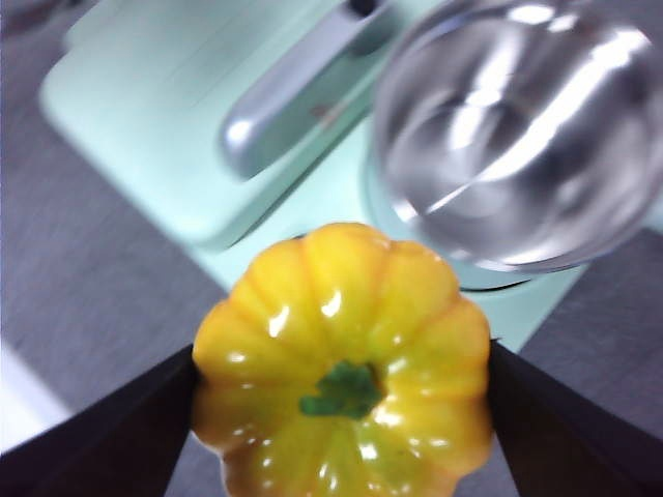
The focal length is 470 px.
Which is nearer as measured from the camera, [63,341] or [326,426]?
[326,426]

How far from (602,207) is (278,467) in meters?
0.23

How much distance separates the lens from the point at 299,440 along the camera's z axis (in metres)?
0.10

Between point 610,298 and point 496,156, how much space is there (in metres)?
0.16

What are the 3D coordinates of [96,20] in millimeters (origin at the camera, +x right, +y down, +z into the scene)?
(-181, -169, 349)

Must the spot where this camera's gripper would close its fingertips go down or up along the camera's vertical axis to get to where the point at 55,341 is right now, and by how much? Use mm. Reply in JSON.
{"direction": "down", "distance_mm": 42}

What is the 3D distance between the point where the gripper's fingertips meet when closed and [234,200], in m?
0.19

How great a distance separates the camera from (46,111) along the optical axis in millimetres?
398

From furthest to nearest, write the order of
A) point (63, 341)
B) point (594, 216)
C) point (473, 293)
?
point (63, 341) → point (473, 293) → point (594, 216)

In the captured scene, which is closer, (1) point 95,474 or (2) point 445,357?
(1) point 95,474

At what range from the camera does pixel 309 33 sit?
0.27 m

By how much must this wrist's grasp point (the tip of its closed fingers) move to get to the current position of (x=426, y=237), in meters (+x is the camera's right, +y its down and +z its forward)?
(0.041, -0.034, 0.103)

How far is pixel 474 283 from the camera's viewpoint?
0.29 meters

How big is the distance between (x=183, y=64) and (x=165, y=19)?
3.7cm

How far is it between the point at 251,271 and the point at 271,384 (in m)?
0.03

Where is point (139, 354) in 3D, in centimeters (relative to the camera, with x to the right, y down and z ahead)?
(-15.2, 8.2, 35.5)

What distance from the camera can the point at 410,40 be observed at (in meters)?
0.25

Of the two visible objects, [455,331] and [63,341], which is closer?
[455,331]

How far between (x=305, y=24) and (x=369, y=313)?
26.6 centimetres

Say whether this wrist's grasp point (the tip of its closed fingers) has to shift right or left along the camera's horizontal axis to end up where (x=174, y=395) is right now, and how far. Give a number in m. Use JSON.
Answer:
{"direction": "left", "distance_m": 0.037}

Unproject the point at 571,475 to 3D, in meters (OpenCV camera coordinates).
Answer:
(0.040, 0.039, 0.081)

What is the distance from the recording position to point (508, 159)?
288mm

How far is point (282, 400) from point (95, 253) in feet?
1.08

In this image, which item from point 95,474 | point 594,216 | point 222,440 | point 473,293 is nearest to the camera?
point 95,474

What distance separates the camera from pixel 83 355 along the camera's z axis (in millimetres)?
355

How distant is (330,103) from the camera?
0.30 metres

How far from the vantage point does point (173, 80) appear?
0.30 metres
